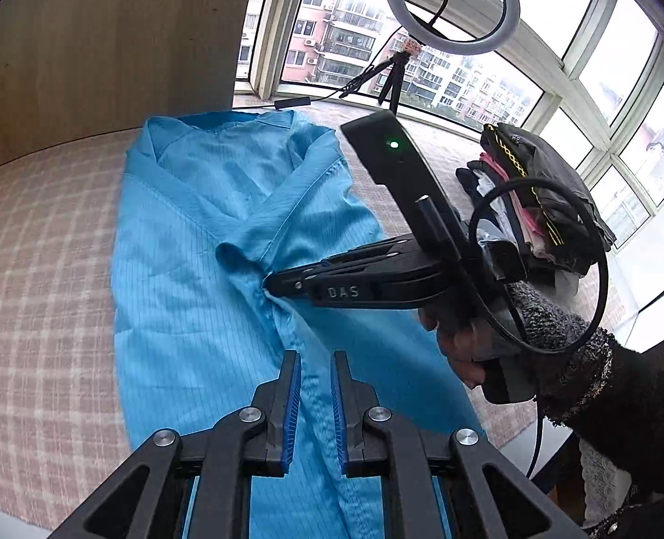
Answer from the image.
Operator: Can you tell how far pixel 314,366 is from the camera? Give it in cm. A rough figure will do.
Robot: about 20 cm
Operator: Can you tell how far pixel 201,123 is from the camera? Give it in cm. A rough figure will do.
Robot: about 37 cm
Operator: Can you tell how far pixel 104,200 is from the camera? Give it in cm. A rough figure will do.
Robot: about 26 cm
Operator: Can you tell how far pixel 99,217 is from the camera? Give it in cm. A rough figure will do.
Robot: about 24 cm
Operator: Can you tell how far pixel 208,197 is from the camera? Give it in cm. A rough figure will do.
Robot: about 28 cm
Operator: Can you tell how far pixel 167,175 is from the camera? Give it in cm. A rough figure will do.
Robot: about 27 cm
